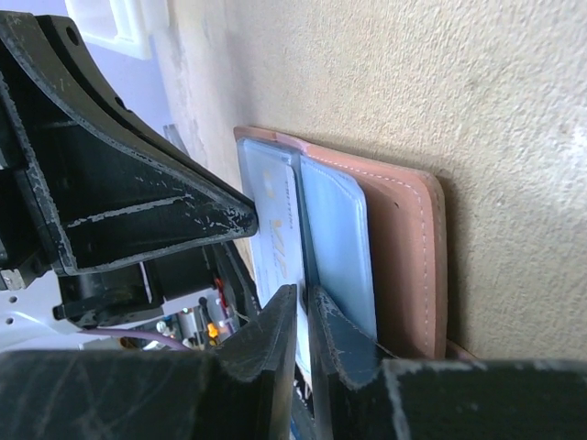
- Need depth of the spot at pixel (484, 110) from the camera.
- 6.5 cm
- Which is nearer to the camera, would you say: the spot at pixel (8, 323) or the spot at pixel (308, 412)?
- the spot at pixel (308, 412)
- Please compute the straight-line distance between the spot at pixel (484, 110) and the spot at pixel (8, 323).
- 41.5 cm
- How much greater is the camera distance to the spot at pixel (211, 232) than to the spot at pixel (550, 380)?
- 15.5 cm
- Which has the larger distance to the camera, the spot at pixel (98, 189) or the spot at pixel (457, 126)?
- the spot at pixel (98, 189)
- Distance between the spot at pixel (308, 412) and the spot at pixel (98, 189) please
- 17.5 cm
- Distance, the spot at pixel (211, 232) to the spot at pixel (550, 380)?
- 16.6 cm
